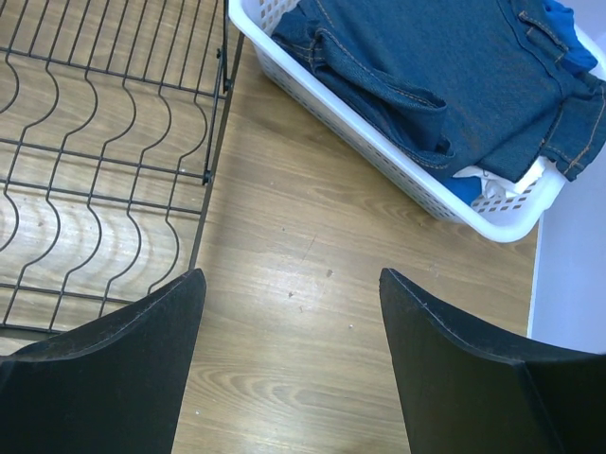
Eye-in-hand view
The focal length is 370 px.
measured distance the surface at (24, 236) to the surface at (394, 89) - 360 mm
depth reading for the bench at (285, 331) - 373 mm
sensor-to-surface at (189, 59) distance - 407 mm
